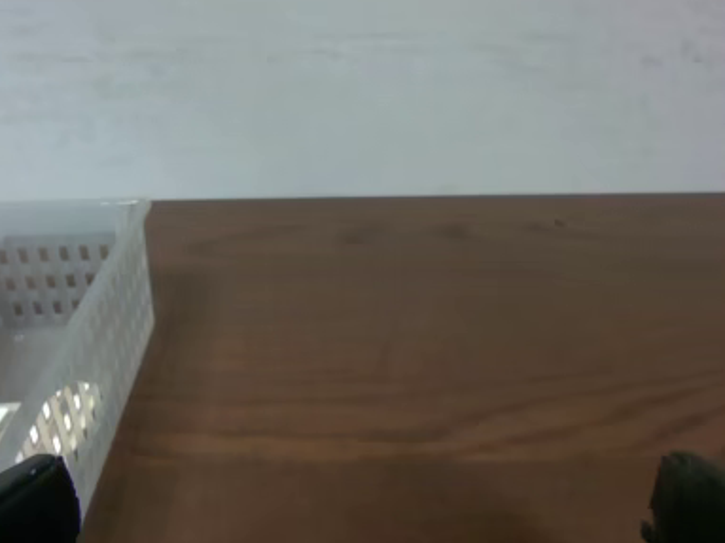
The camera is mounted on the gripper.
(1) how far forward along the tool axis is the white basket seen at (2, 318) relative to the finger tips
(Unit: cm) Digits only.
Solution: 29
